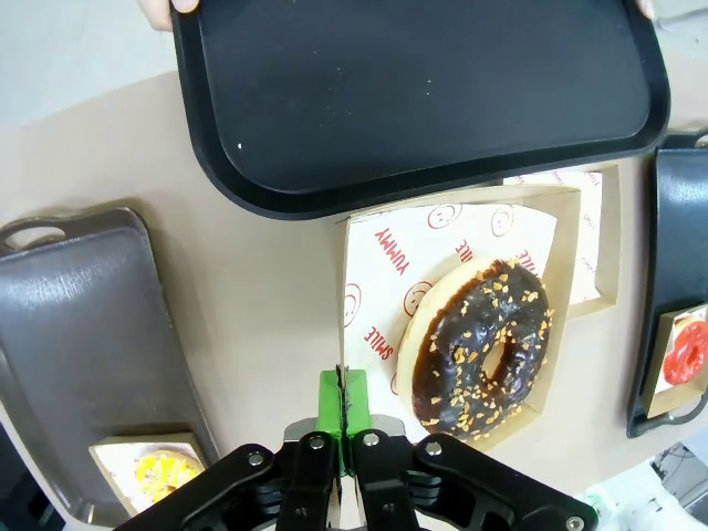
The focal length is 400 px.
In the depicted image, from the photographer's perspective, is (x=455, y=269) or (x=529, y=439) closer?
(x=455, y=269)

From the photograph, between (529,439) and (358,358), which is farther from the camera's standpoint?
(529,439)

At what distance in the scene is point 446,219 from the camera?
0.501ft

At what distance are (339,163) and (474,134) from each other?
0.264ft

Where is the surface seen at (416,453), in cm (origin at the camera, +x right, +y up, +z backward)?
(1.6, -4.7, -9.5)

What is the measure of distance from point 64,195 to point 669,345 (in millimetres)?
661

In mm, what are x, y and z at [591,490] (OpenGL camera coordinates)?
(496, -459, -639)

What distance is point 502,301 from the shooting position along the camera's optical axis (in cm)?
16.2

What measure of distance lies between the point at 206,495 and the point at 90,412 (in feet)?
1.298

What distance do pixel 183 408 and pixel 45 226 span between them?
0.222 m

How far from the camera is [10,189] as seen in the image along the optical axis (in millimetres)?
293

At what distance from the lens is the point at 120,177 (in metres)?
0.305

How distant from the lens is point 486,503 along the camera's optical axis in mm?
80

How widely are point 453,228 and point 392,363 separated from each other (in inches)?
2.42

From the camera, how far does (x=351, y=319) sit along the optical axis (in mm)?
151

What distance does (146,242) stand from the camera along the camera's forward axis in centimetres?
29.8

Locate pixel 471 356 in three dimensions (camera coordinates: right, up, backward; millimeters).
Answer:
(49, -36, -159)

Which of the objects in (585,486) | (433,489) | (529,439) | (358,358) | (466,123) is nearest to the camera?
(433,489)

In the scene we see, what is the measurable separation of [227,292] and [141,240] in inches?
3.60

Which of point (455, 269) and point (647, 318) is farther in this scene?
point (647, 318)

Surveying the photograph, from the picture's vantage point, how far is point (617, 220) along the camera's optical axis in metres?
0.336

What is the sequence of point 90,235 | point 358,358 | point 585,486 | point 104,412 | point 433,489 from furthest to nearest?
1. point 585,486
2. point 104,412
3. point 90,235
4. point 358,358
5. point 433,489

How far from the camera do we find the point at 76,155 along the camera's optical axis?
295 mm
